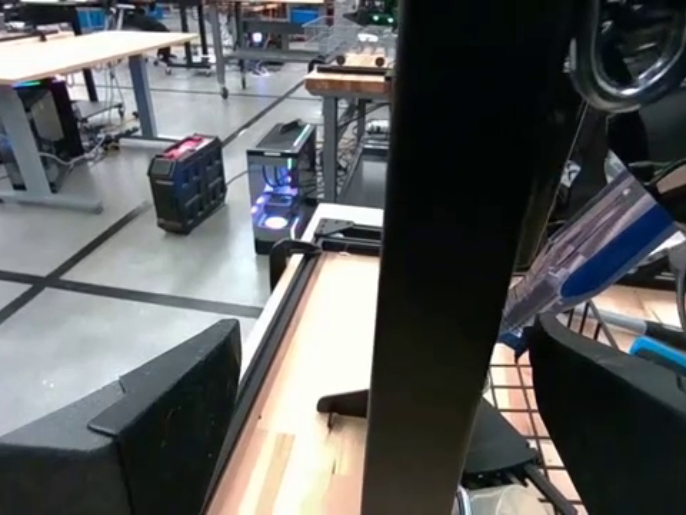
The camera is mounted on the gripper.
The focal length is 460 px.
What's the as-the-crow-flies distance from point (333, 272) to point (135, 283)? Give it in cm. 161.1 centimetres
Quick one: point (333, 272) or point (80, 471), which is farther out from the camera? point (333, 272)
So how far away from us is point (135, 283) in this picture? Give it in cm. 205.1 centimetres
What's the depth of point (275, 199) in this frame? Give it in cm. 220.4 centimetres
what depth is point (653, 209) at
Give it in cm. 15.9 centimetres
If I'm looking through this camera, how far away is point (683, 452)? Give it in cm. 6.2 centimetres
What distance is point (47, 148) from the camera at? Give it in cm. 298.1 centimetres
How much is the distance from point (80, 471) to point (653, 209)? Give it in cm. 17.9 centimetres
